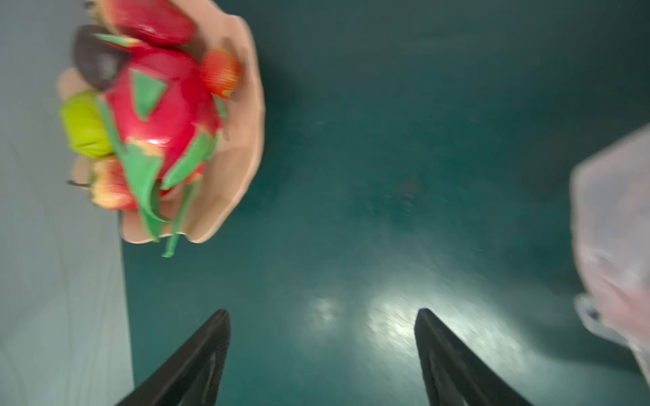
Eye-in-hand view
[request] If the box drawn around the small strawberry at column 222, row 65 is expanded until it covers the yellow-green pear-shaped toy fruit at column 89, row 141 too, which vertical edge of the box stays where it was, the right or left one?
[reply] right
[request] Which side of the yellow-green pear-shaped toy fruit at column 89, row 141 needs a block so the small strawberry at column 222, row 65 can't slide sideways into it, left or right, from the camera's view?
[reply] right
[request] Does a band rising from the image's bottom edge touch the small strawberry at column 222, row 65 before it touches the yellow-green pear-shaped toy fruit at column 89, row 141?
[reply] no
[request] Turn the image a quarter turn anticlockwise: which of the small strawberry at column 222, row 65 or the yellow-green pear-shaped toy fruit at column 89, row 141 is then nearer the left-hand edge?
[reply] the small strawberry
